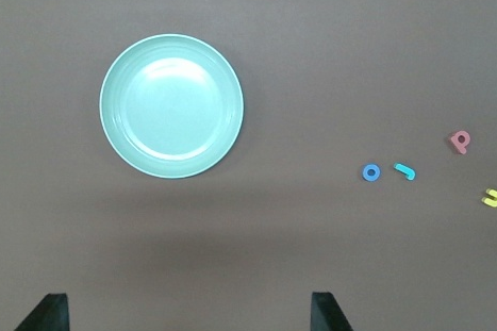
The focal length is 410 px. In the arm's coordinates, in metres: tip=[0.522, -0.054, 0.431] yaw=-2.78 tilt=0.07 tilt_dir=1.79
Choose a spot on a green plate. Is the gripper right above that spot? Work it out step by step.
Green plate: at (172, 104)
Where the gripper would land: (213, 143)
Error right in the picture ~ -0.056 m
Error up in the picture ~ 0.055 m
Picture right, in the arm's axes = (cos(yaw), sin(yaw)) = (cos(-2.78), sin(-2.78)) = (-0.935, -0.354)
Picture up, in the arm's axes = (-sin(yaw), cos(yaw)) = (0.354, -0.935)
Move = error right * picture right + error up * picture up = -0.056 * (-0.935, -0.354) + 0.055 * (0.354, -0.935) = (0.072, -0.032) m
New position = tip + move = (0.522, -0.054) + (0.072, -0.032) = (0.594, -0.086) m
Distance to move = sqrt(0.072**2 + (-0.032)**2) = 0.079 m
Lined up (within 0.02 m)? 0.079 >= 0.02, so no
